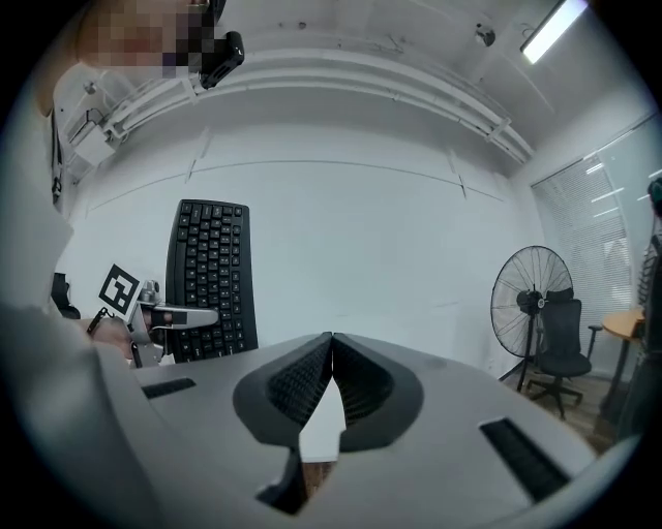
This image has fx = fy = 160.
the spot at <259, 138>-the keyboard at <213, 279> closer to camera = keyboard at <213, 279>
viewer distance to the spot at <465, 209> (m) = 1.142
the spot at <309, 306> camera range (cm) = 86.9
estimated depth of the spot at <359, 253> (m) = 0.954
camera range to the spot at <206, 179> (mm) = 903
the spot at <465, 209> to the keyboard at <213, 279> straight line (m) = 1.772
